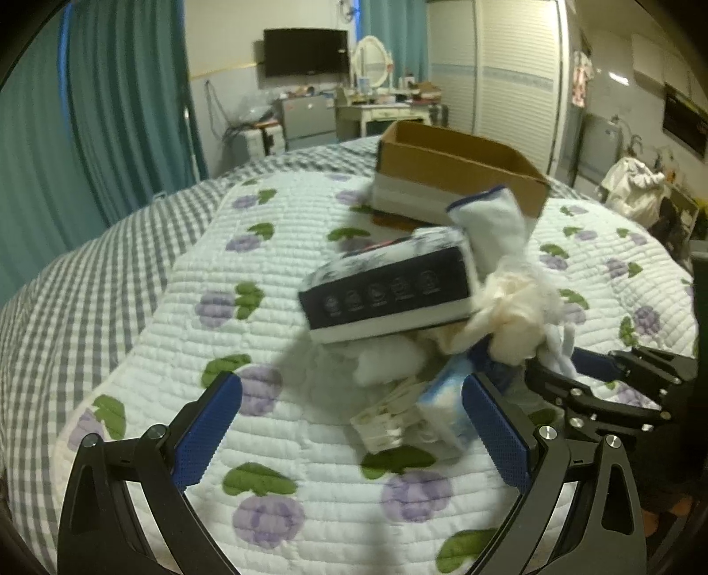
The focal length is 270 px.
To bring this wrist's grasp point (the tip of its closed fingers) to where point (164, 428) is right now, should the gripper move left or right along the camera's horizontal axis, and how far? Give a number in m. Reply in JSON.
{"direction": "left", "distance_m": 0.057}

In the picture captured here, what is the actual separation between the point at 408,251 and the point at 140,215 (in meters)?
0.50

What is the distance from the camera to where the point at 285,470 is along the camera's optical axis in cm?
15.6

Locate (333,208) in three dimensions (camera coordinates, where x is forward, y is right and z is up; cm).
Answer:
(36.2, -2.4, 12.2)

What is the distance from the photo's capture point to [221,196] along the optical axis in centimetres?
40.0

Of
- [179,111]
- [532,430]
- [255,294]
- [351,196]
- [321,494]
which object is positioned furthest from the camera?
[179,111]

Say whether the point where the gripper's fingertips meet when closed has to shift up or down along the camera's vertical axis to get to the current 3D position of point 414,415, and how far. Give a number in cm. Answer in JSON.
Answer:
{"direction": "down", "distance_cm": 4.1}

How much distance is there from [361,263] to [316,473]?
0.467ft

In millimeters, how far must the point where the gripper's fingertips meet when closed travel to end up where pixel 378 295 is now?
51

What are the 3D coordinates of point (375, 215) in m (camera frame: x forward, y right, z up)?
(0.337, 0.030, 0.105)

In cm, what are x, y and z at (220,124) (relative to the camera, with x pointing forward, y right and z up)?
(152.4, -95.3, 126.5)

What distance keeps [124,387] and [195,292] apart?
12.9 cm

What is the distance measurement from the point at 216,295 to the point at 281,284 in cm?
7.0

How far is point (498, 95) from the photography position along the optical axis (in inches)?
64.55

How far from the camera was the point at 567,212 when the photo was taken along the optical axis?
15.17 inches

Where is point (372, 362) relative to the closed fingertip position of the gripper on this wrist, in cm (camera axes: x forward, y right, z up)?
(5.3, 1.5, -1.0)

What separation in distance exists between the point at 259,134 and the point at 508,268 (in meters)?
1.72

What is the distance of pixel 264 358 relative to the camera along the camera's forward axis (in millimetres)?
217

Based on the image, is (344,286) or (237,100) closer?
(344,286)

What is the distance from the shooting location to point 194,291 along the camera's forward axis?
0.854ft

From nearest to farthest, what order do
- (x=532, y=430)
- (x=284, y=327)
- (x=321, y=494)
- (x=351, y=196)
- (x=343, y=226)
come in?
(x=532, y=430) < (x=321, y=494) < (x=284, y=327) < (x=343, y=226) < (x=351, y=196)

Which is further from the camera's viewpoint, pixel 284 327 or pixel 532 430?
pixel 284 327

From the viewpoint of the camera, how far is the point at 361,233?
326 millimetres

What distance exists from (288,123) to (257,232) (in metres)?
1.60

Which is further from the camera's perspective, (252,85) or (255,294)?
(252,85)

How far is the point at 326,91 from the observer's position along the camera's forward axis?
1.77 meters

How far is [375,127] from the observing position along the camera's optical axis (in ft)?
6.50
